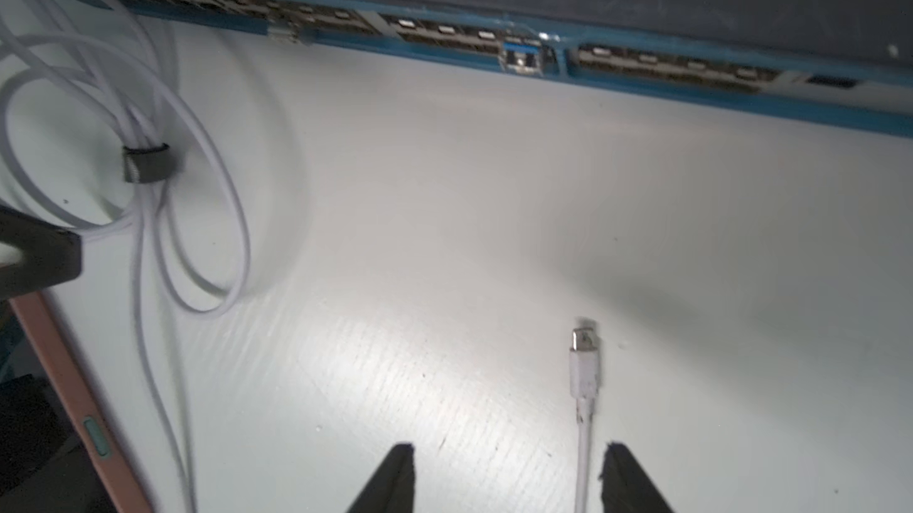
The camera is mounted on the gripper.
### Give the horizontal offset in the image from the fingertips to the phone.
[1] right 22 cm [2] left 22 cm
2

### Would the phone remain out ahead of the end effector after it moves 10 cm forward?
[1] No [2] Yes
1

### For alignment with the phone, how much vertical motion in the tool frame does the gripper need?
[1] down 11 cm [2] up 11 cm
1

